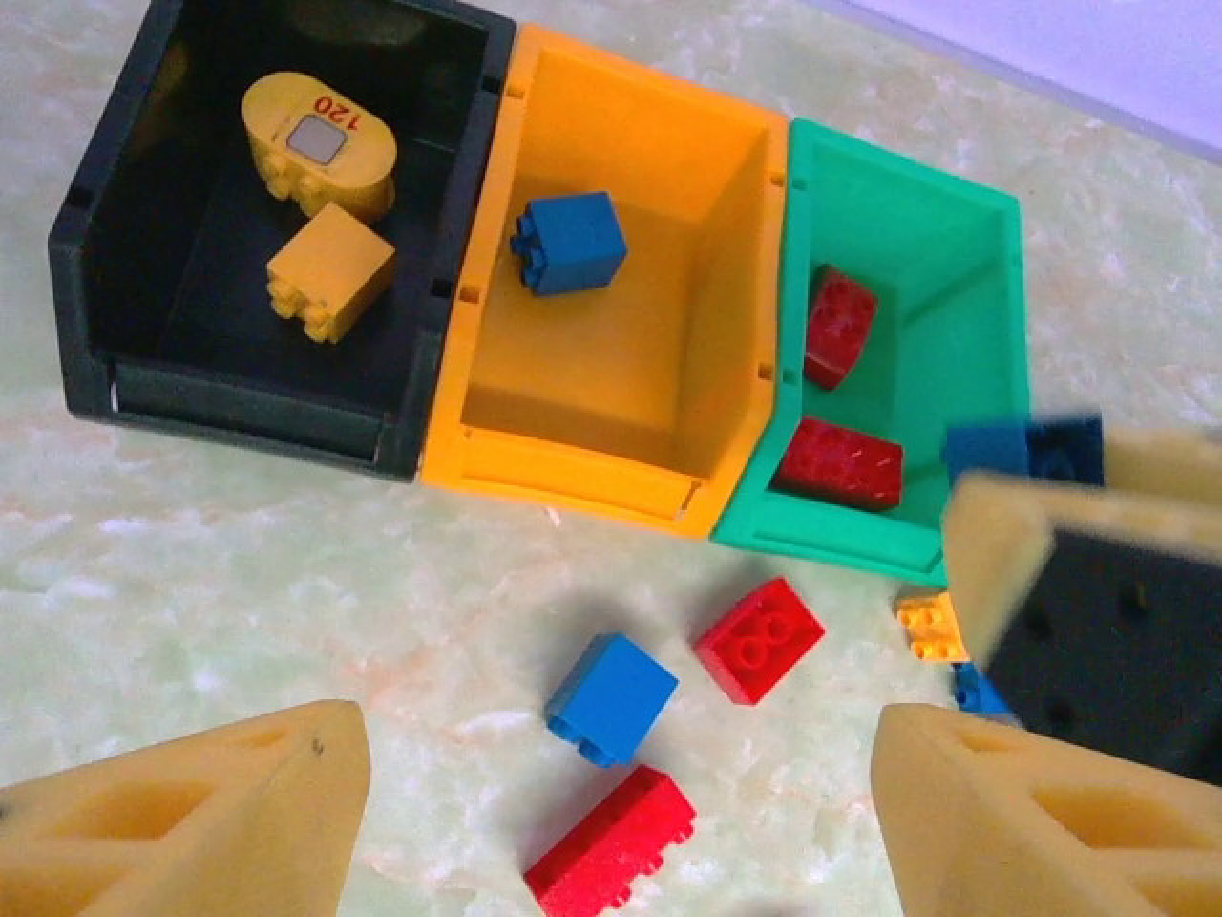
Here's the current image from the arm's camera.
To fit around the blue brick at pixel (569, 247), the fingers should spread 5.0 cm.
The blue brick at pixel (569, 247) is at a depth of 32.5 cm.
